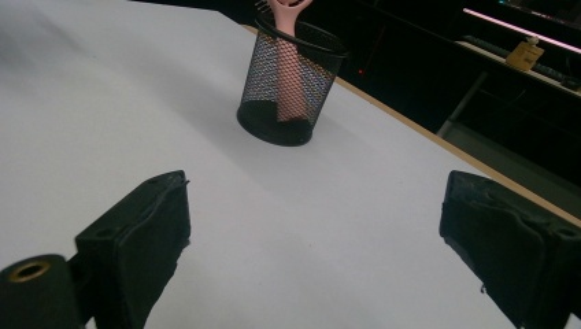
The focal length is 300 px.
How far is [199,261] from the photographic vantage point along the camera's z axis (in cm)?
16.7

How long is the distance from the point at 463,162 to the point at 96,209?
43.3 centimetres

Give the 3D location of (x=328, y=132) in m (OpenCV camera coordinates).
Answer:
(0.045, -0.037, 0.351)

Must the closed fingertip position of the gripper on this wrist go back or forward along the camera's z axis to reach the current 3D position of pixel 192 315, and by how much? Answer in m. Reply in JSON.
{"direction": "forward", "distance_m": 0.031}

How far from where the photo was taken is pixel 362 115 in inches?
16.93

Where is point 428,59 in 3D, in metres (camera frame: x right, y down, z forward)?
(0.784, -0.593, 1.680)

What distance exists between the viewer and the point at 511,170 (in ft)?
4.89

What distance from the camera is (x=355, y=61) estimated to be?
207.4cm

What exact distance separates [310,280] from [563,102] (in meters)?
1.11

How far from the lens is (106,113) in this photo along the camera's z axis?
0.800ft

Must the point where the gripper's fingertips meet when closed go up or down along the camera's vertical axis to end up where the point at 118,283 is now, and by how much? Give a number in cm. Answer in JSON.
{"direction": "down", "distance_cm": 1.7}

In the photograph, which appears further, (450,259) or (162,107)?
(162,107)

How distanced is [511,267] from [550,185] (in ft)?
5.88

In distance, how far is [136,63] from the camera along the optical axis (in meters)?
0.33

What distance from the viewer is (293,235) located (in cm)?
20.6

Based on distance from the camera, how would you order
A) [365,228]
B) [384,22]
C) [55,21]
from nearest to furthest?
1. [365,228]
2. [55,21]
3. [384,22]

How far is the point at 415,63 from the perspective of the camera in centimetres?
174.3

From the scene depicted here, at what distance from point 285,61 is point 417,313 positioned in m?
0.21

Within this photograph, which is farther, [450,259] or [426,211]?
[426,211]

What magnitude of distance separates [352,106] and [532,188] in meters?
1.50

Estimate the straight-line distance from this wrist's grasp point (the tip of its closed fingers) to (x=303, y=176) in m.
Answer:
0.15

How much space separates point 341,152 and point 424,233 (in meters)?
0.11

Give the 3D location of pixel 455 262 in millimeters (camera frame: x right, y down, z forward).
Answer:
(133, 79, 238)

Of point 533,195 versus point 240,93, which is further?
point 533,195

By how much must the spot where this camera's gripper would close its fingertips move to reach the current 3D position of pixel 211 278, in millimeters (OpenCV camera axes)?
(-51, 56, 49)

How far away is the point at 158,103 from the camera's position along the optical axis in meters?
0.28

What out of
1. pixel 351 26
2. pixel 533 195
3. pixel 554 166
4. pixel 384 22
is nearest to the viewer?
pixel 533 195
